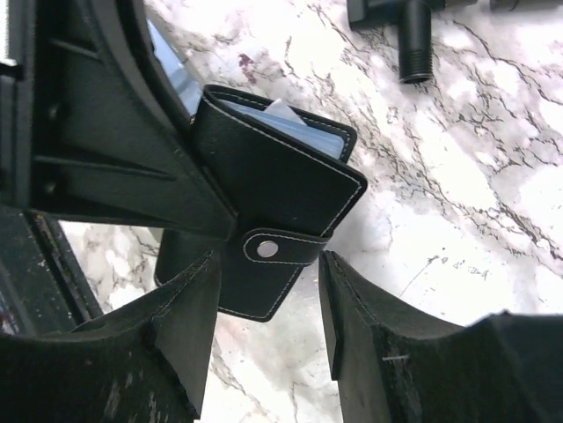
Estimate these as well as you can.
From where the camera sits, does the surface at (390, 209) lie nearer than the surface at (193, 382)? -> No
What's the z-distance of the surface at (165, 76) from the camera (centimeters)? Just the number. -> 15.1
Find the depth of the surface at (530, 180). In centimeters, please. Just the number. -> 21.2
